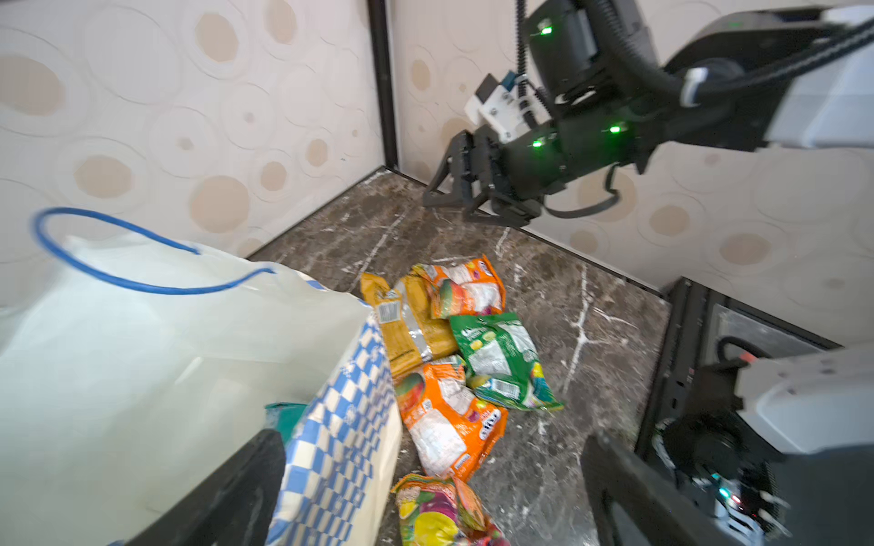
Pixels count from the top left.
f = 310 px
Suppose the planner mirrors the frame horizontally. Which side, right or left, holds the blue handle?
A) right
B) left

A

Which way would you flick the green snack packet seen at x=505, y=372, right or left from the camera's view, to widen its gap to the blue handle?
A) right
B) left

A

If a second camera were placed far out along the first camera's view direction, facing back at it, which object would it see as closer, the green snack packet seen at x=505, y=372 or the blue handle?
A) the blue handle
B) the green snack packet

B

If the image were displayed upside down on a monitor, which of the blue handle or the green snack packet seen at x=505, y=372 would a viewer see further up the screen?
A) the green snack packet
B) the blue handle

A

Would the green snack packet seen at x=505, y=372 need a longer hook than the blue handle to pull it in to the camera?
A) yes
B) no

A

